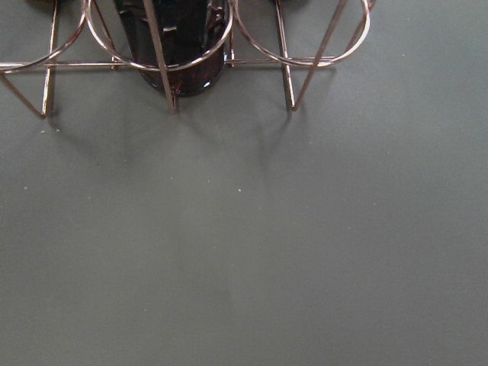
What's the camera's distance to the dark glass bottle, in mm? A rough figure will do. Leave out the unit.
197
